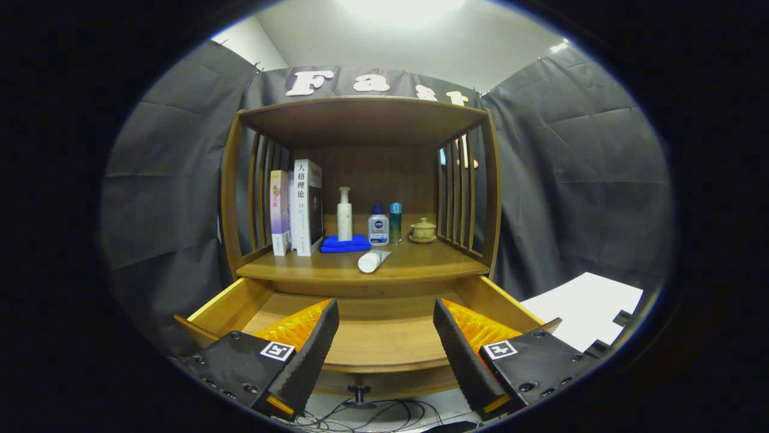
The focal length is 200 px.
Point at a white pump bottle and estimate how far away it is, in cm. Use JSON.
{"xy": [343, 208], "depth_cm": 55.6}
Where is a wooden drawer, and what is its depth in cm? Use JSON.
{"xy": [386, 353], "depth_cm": 25.7}
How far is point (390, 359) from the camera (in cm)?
24.1
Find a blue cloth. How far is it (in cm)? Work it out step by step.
Position in the image: (358, 244)
Endpoints: (322, 245), (369, 241)
Apparent span = √((369 − 322)² + (245 − 241)²) = 47 px
Actual span ≈ 12.6 cm
Distance = focal length × actual span ÷ apparent span = 200 × 12.6 ÷ 47 = 53.6 cm
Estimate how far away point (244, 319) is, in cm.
27.1
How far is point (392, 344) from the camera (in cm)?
28.3
